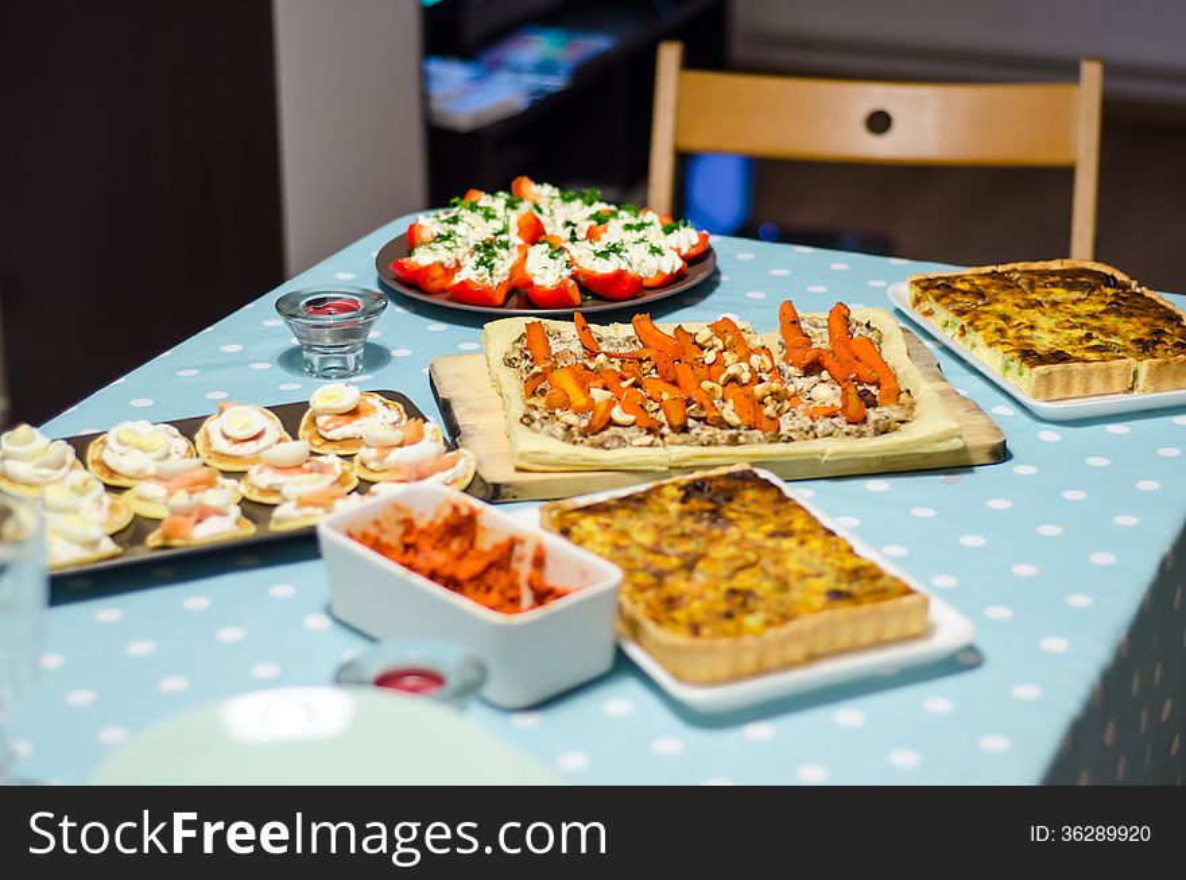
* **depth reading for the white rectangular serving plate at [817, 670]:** 138cm
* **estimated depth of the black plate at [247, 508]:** 158cm
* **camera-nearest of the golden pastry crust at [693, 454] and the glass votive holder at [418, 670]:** the glass votive holder
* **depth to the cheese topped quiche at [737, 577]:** 144cm
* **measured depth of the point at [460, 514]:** 147cm
